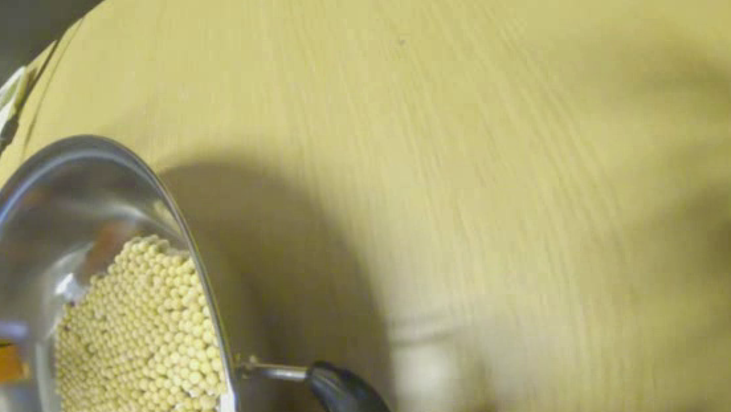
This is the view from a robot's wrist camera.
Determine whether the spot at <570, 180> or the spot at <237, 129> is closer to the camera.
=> the spot at <570, 180>
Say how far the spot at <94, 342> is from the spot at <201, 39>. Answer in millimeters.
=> 259 mm
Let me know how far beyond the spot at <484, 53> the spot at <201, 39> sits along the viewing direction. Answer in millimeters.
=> 93 mm
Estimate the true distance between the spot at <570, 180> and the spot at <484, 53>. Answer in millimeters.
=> 84 mm
